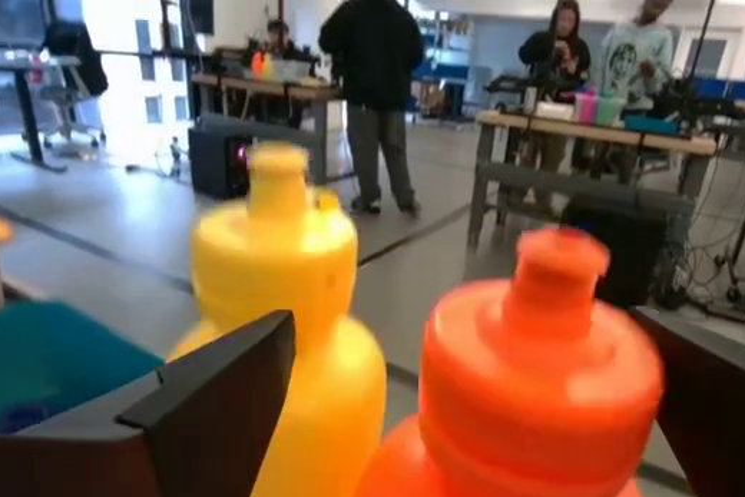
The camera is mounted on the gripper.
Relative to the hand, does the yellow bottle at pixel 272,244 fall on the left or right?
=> left
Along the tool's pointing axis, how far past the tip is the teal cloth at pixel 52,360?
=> 6.6 in
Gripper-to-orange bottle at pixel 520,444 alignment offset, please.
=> 0.2 in right and 0.0 in down
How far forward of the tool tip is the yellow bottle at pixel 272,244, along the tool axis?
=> 0.7 in
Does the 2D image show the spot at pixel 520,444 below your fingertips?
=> yes
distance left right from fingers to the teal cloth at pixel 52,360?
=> 10.3 in left
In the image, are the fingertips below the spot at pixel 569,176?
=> yes
